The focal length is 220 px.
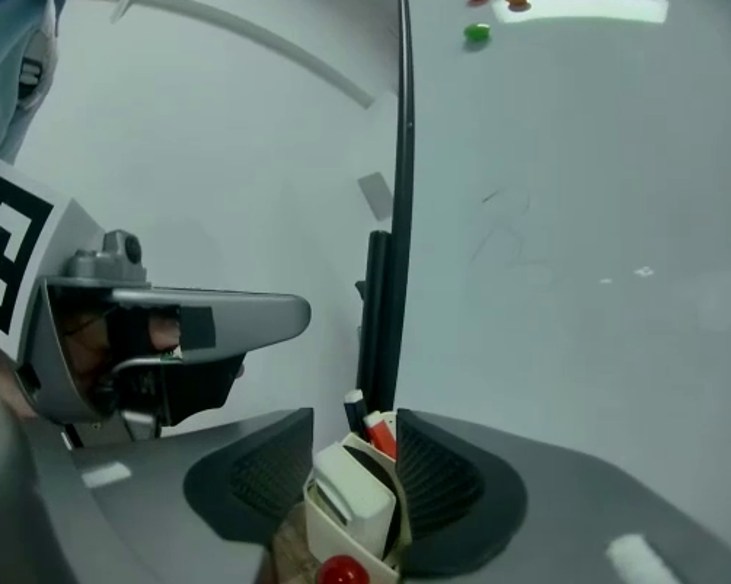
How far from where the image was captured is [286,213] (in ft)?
2.529

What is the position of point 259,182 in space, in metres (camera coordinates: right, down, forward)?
(-0.370, -0.389, 0.695)

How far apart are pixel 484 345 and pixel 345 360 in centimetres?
89.6

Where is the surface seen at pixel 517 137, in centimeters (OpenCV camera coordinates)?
(11.5, -11.8, 13.0)

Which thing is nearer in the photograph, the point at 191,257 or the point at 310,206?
the point at 191,257

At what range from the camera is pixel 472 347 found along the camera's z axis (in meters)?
0.151

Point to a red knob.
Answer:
(342, 578)

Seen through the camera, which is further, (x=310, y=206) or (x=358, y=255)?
(x=358, y=255)

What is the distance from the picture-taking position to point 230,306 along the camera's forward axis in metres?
0.100

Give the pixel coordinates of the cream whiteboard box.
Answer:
(323, 533)

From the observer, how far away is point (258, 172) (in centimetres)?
68.8

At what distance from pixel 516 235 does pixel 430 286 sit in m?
0.075

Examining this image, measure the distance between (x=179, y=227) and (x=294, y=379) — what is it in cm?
66.6

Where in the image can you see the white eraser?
(354, 498)

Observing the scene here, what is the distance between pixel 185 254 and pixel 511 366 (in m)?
0.782

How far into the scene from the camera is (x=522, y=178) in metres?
0.130

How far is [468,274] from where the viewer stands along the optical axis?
15.6 centimetres

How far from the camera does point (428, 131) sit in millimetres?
180

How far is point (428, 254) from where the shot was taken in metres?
0.177

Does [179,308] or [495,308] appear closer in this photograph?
[179,308]
